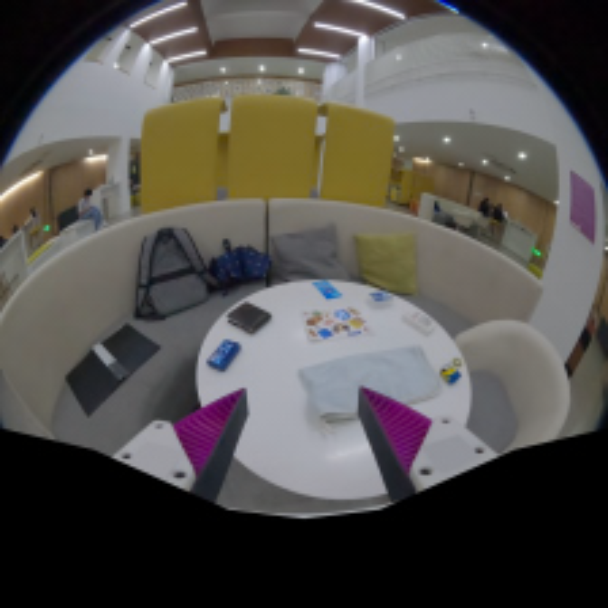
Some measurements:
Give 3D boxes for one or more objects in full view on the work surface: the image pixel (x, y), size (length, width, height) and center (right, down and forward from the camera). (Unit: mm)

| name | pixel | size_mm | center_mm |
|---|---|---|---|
| light blue towel | [405, 375] | [377, 172, 15] | [192, 195, 570] |
| blue packet | [226, 351] | [93, 52, 25] | [-208, 138, 595] |

